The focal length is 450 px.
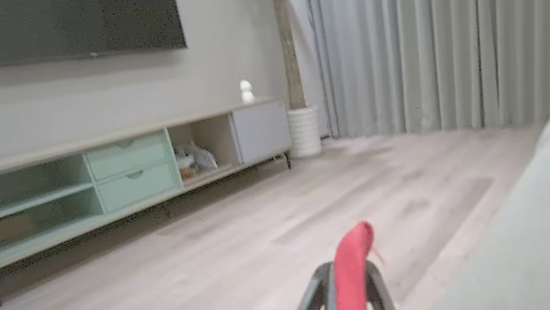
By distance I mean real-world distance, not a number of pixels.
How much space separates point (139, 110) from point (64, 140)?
456mm

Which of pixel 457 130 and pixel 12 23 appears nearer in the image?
pixel 12 23

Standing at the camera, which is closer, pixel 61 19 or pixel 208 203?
pixel 61 19

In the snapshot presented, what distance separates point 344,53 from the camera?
3846 millimetres

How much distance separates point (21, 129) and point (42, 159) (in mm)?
407

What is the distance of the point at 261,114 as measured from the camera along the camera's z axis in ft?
9.505

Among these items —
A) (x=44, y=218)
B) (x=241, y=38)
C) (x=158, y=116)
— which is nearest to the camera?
(x=44, y=218)

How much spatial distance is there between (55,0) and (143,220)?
1.106m

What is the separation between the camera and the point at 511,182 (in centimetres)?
192.3

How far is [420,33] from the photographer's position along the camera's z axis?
3440 mm

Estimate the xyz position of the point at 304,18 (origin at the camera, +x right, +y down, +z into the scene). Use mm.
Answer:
(256, -1082, 3882)

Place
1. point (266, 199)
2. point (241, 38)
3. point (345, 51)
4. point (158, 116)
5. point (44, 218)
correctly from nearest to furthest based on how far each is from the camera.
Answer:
point (44, 218), point (266, 199), point (158, 116), point (241, 38), point (345, 51)

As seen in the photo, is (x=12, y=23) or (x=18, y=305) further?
(x=12, y=23)

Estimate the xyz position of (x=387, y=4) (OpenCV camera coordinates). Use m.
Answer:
(0.863, -1.123, 3.553)

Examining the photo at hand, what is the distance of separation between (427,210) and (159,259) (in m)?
1.141

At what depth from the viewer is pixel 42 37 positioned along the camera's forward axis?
227.1cm

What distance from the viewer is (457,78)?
3.339 metres

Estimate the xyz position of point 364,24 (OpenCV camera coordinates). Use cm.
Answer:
(71.2, -100.8, 369.1)

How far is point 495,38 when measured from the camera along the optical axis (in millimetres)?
3133

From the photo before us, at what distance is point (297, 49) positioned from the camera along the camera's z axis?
3.739 m

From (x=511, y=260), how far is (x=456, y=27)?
307.4cm

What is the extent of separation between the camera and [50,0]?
2.306 m

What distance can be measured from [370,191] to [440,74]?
1619 millimetres
